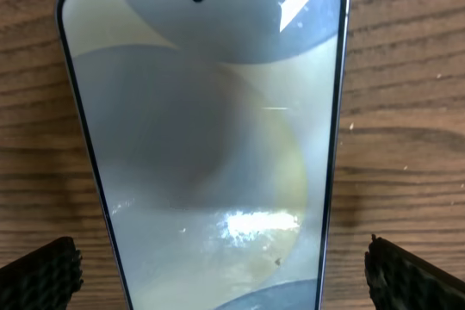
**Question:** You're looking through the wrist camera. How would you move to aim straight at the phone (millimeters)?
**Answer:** Left by 2mm / up by 36mm.

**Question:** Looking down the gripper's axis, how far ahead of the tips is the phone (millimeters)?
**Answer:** 8mm.

